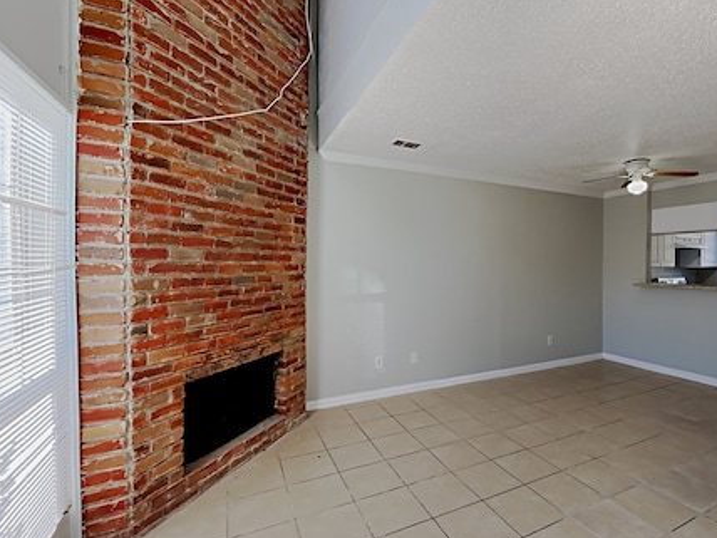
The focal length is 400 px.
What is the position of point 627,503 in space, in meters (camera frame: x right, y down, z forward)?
(1.48, 1.29, 1.94)

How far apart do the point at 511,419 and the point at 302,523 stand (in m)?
1.96

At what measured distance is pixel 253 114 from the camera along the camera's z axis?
2782 millimetres

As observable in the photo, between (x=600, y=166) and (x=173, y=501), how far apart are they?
14.4 ft

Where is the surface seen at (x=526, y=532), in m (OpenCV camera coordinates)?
(0.84, 1.29, 1.80)

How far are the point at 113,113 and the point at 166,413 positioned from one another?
1.43 m

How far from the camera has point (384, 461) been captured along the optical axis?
260cm

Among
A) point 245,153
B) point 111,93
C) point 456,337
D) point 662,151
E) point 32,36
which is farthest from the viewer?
point 456,337

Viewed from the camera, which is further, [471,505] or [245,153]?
[245,153]

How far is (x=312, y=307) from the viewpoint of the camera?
143 inches

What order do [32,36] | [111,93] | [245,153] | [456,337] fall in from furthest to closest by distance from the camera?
[456,337] > [245,153] > [111,93] > [32,36]

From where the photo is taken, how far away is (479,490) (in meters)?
2.19

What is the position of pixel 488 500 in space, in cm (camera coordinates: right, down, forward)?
(74, 129, 208)

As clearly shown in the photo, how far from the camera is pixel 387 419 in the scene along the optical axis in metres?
3.31

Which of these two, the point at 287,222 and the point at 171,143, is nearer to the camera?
the point at 171,143

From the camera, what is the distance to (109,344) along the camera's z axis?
1967 millimetres

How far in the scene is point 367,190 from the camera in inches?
151

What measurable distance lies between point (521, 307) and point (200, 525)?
12.5 ft

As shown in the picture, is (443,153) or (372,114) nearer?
(372,114)

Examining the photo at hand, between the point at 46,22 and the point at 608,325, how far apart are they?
5850 mm

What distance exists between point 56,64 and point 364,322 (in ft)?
8.87

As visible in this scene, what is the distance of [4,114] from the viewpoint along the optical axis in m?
1.49

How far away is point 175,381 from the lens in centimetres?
220
